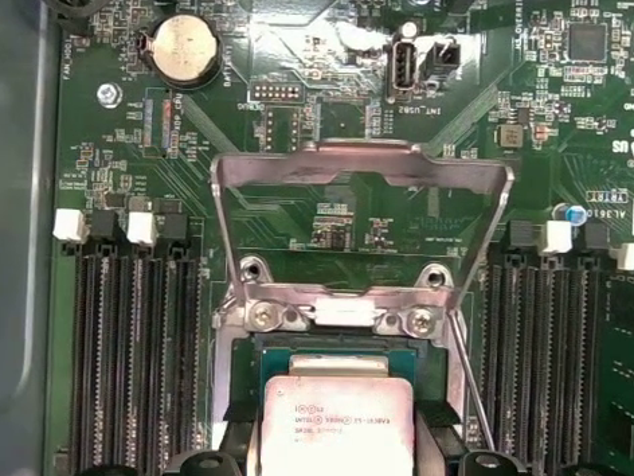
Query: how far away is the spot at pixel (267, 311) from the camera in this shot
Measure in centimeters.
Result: roughly 15.9cm
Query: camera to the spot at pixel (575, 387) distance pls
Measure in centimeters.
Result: roughly 16.2cm
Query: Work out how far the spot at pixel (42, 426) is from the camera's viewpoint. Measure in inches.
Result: roughly 6.5in
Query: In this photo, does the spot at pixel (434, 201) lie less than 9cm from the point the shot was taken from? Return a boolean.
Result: false
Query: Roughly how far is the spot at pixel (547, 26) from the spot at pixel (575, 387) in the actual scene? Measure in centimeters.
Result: roughly 11.0cm
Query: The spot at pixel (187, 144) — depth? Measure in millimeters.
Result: roughly 163mm
